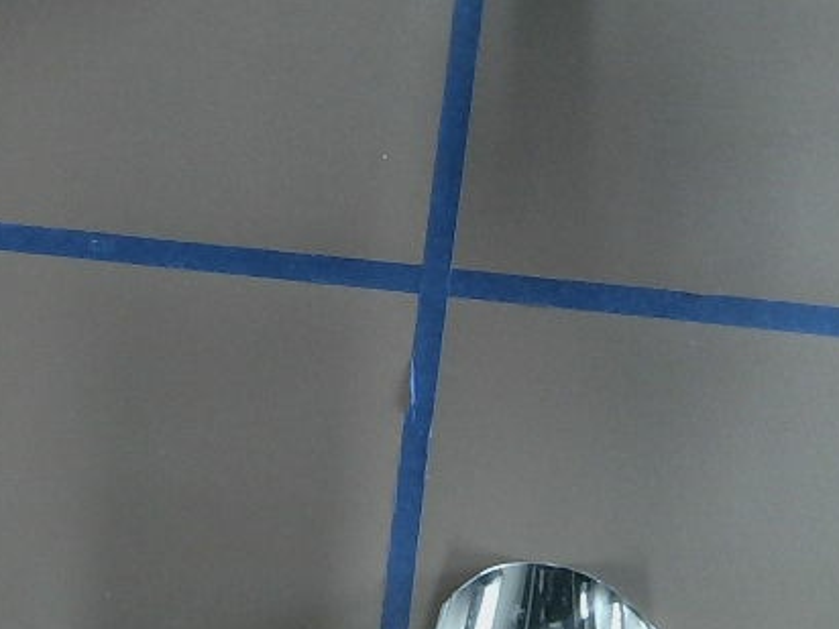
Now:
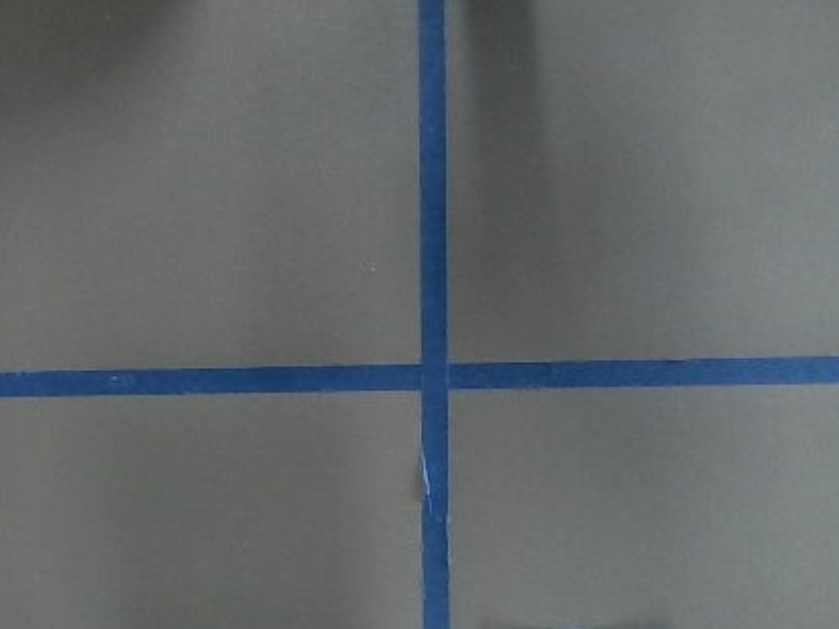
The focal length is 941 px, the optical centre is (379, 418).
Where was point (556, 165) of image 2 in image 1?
[596, 66]
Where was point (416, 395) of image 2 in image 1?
[413, 298]
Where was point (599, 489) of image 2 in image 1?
[594, 421]
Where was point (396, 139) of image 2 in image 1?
[426, 16]
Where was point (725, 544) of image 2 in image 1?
[718, 494]
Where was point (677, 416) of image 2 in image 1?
[687, 353]
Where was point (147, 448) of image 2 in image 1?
[121, 320]
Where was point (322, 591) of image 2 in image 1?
[289, 492]
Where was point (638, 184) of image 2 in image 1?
[681, 97]
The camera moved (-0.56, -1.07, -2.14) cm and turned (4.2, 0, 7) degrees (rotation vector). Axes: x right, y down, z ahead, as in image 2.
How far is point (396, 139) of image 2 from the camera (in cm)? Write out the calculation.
Same point in image 1: (426, 16)
Lens distortion: small
With the camera's turn undone = (426, 16) rotated by (-4.2, 0, -7) degrees = (381, 92)
Shift in y = 92 - 139 = -47 px
Pixels from centre = 92 - 418 = -326 px
Depth = (focal length × move down - pixels from centre × move ahead) / shift = (941 × (-1.07) - (-326) × (-2.14)) / (-47) = (-1006.87 - 697.64) / (-47) = -1704.51 / (-47) = 36.3 cm
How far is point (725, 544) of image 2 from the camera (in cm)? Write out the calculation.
Same point in image 1: (718, 494)
Lens distortion: small
With the camera's turn undone = (718, 494) rotated by (-4.2, 0, -7) degrees = (731, 521)
Shift in y = 521 - 544 = -23 px
Pixels from centre = 521 - 418 = 103 px
Depth = (focal length × move down - pixels from centre × move ahead) / shift = (941 × (-1.07) - 103 × (-2.14)) / (-23) = (-1006.87 - (-220.42)) / (-23) = -786.45 / (-23) = 34.2 cm
